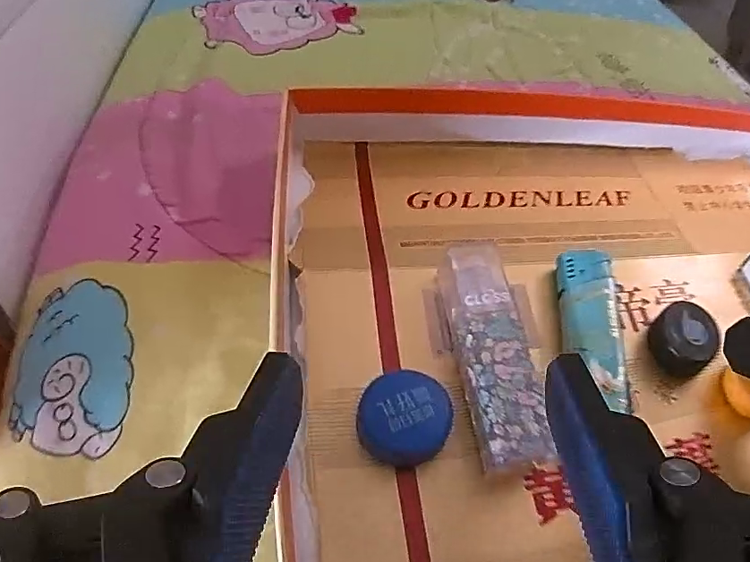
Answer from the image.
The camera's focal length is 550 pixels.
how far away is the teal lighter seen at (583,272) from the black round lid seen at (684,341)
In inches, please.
Approx. 1.9 in.

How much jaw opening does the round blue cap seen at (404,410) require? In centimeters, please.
Approx. 2.9 cm.

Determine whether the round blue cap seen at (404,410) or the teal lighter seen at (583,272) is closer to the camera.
The round blue cap.

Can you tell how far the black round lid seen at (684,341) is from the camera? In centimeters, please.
Approx. 19.1 cm.

